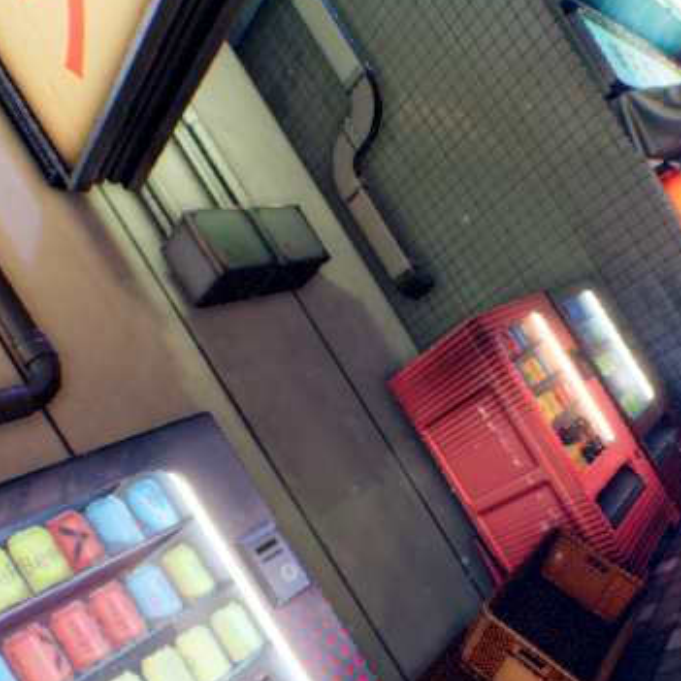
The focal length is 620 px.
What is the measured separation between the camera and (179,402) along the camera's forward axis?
11.6 feet

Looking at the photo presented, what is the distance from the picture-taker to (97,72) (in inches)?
126

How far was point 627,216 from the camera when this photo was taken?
5.39m

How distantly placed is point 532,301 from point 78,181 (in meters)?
2.92

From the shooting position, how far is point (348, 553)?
141 inches

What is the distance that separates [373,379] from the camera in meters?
4.53

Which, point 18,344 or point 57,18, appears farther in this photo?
point 57,18

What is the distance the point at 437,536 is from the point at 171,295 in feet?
7.36

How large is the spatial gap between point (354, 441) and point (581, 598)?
1.75m

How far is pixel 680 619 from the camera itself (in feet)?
9.67

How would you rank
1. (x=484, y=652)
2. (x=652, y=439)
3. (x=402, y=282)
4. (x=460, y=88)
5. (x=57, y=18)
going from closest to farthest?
1. (x=484, y=652)
2. (x=57, y=18)
3. (x=652, y=439)
4. (x=460, y=88)
5. (x=402, y=282)

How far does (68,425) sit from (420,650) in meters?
2.26

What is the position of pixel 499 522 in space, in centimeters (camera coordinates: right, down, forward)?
(111, 128, 411)

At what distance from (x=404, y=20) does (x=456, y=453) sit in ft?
14.6

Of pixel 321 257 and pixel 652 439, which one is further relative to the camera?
pixel 652 439

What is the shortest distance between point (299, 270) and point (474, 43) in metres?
3.26

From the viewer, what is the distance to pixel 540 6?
5622 mm

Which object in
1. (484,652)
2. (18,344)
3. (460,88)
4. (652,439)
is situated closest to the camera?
(484,652)

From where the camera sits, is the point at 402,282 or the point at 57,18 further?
the point at 402,282

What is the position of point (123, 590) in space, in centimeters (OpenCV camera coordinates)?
(-70, 83, 207)

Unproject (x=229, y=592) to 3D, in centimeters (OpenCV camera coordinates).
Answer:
(-41, 95, 230)

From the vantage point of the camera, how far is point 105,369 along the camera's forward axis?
3404mm

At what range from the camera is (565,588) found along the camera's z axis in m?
3.39
